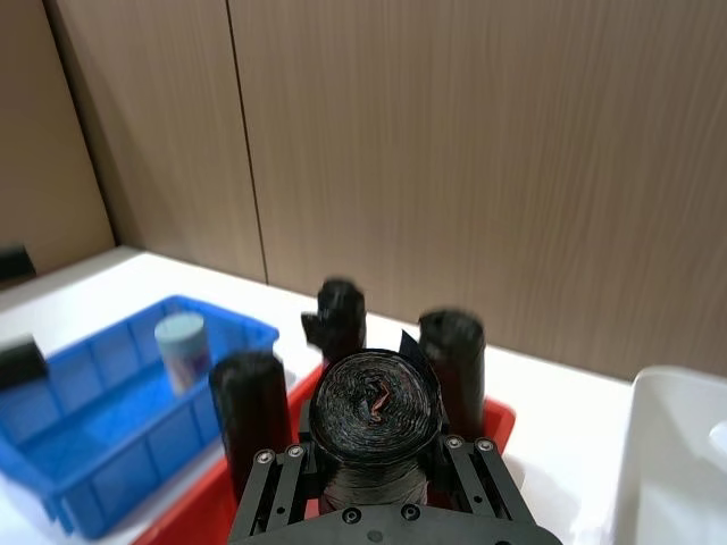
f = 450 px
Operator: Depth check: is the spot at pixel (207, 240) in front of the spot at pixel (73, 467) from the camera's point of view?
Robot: no
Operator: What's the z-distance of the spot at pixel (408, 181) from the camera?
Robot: 52.9 centimeters
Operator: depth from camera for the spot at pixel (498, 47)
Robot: 42.5 centimeters
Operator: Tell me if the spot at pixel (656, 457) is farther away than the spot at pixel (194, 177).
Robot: no
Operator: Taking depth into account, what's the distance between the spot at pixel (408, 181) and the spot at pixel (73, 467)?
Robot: 44.7 centimeters
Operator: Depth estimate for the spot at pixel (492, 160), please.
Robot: 47.0 centimeters
